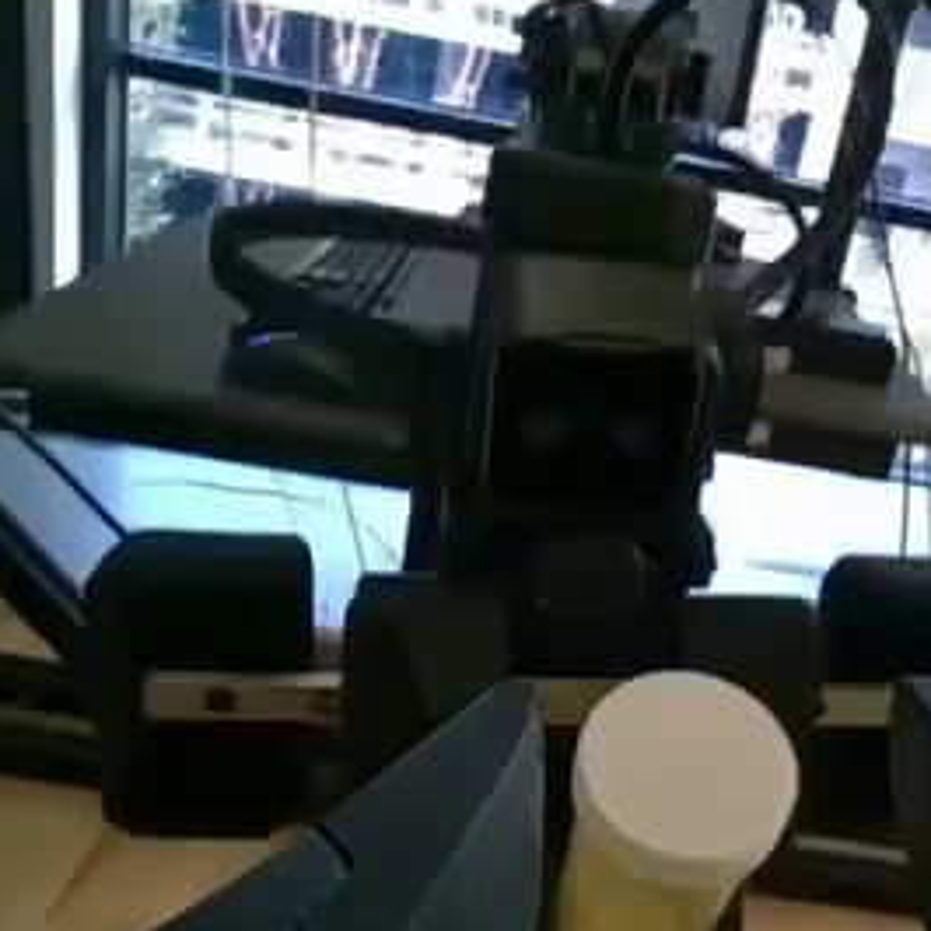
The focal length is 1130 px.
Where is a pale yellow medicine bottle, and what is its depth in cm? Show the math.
Location: (687, 768)
Edges: (573, 844), (757, 865)
Size in the image = √((757 − 573)² + (865 − 844)²) = 185 px
True size ≈ 2.2 cm
Distance = focal length × true size / size in the image = 1130 × 2.2 / 185 = 13.4 cm
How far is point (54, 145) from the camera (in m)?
2.922
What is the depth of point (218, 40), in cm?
321.3
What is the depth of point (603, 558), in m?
0.229
